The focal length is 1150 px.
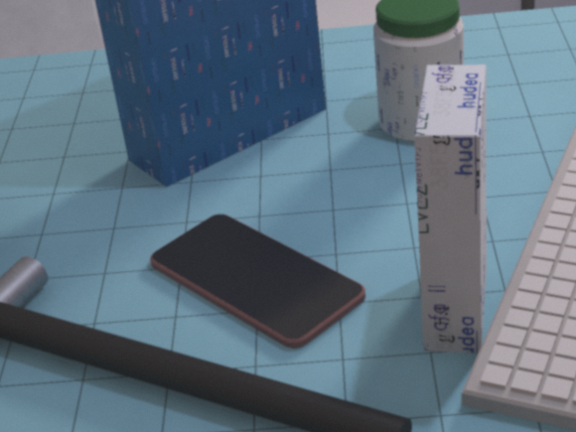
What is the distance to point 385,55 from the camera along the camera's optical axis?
3.092 ft

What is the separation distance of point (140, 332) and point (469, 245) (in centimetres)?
24.7

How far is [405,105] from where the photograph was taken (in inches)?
37.69

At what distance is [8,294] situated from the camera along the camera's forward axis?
82.7 centimetres

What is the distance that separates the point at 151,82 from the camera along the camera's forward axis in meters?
0.910

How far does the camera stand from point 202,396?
738 millimetres

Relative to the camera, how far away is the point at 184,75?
0.927 m

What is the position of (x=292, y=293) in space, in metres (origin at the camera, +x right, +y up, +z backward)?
(0.003, -0.055, -0.819)

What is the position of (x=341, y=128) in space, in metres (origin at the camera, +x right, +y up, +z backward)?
(0.047, 0.077, -1.014)

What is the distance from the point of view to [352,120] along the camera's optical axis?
1.023 metres

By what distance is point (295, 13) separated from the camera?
0.974 meters

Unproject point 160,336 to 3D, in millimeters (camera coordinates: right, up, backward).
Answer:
(-89, -84, -807)

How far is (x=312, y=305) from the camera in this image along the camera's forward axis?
80.6 cm
